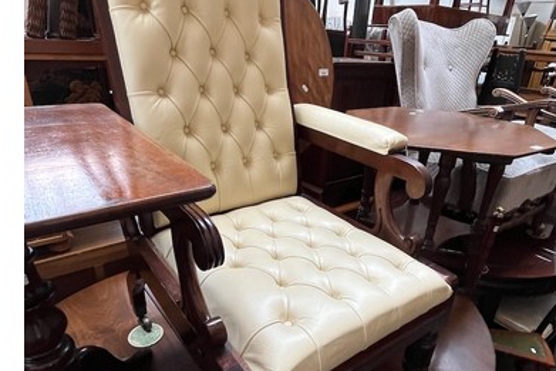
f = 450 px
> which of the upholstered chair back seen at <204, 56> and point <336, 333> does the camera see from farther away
The upholstered chair back seen at <204, 56>.
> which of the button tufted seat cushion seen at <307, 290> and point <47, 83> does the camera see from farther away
Point <47, 83>.
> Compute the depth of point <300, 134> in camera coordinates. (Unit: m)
Approximately 1.297m.
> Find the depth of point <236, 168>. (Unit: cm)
Approximately 117.9cm.
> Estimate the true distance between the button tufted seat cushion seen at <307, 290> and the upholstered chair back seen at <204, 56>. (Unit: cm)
Approximately 63.5cm.
